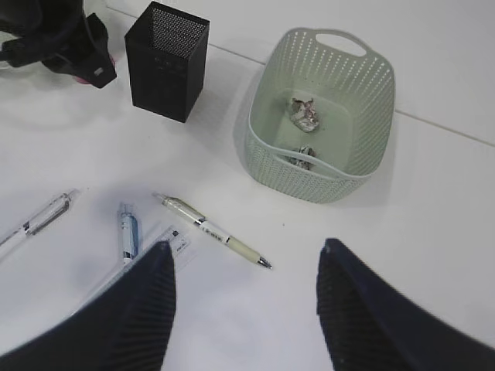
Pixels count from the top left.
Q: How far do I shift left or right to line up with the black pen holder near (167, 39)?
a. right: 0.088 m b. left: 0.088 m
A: b. left: 0.088 m
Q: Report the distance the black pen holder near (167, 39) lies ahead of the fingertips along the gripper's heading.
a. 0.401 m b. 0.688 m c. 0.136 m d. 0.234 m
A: a. 0.401 m
